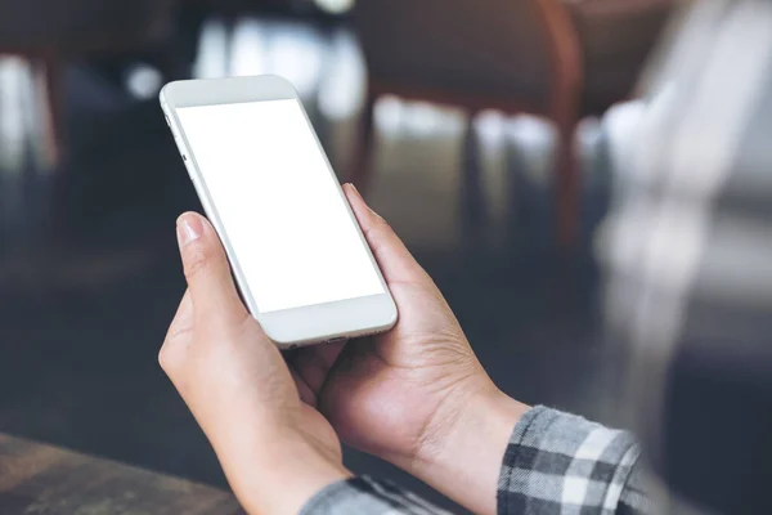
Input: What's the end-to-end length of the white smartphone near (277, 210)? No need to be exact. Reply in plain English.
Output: That's around 14 cm.
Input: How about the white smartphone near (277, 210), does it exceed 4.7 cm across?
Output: Yes
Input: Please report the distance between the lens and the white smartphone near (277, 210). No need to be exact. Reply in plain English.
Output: Estimated at 79 cm.
